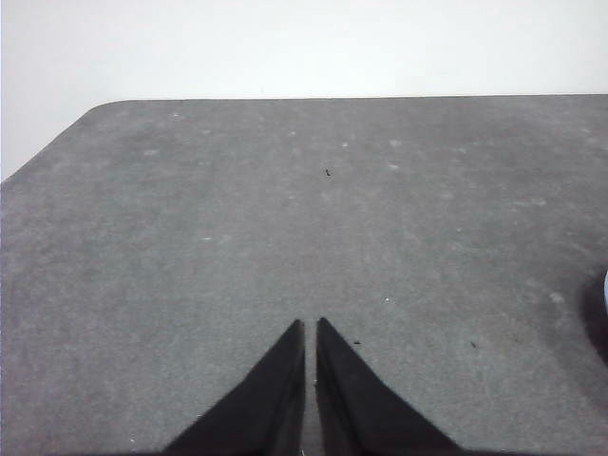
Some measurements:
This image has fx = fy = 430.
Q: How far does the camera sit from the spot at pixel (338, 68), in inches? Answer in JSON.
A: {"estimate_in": 26.6}
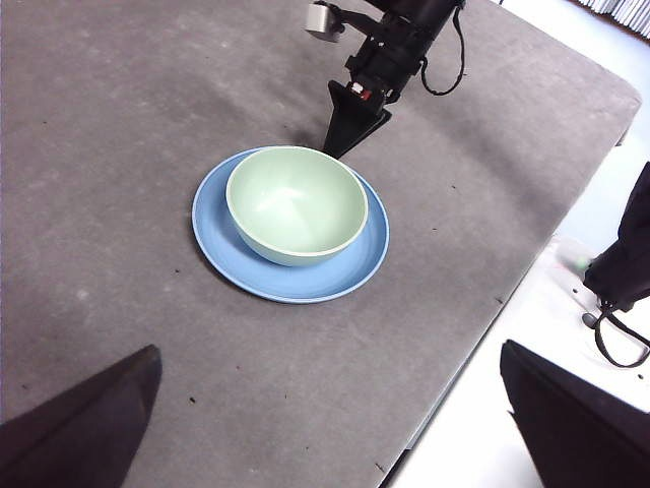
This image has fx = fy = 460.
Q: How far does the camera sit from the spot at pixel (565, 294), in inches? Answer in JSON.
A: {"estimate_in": 20.4}
